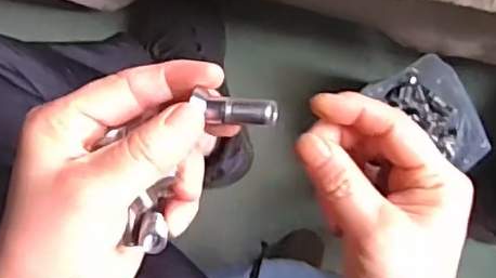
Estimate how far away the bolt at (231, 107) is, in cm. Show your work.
Opposite edges: (199, 99), (277, 109)
Real size ≈ 3.3 cm
Size in pixels = √((277 − 199)² + (109 − 99)²) = 79 px
Focal length ≈ 640 px
Depth = focal length × real size ÷ size in pixels = 640 × 3.3 ÷ 79 = 26.7 cm
